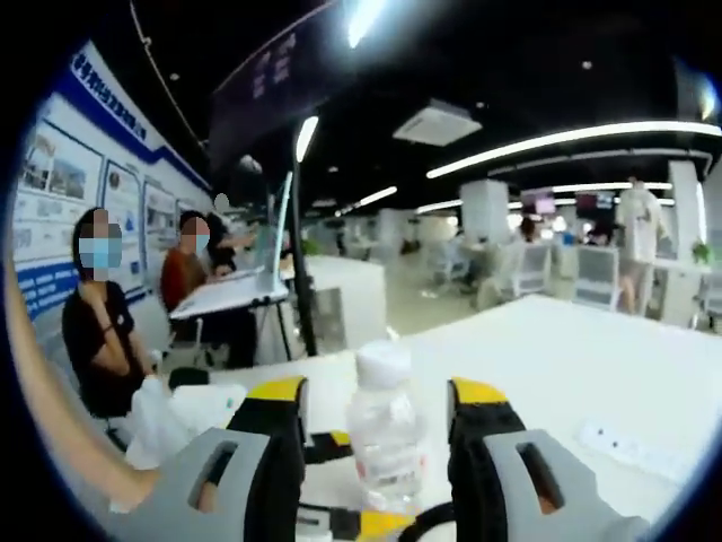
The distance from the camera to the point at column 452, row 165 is 428cm.
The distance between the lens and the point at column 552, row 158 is 348cm.
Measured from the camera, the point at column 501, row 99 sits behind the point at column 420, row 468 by 197cm.
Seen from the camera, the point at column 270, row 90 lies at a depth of 43cm.
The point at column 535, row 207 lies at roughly 263cm from the camera.
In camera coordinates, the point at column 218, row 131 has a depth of 57cm.
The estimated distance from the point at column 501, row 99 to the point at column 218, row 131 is 320cm.
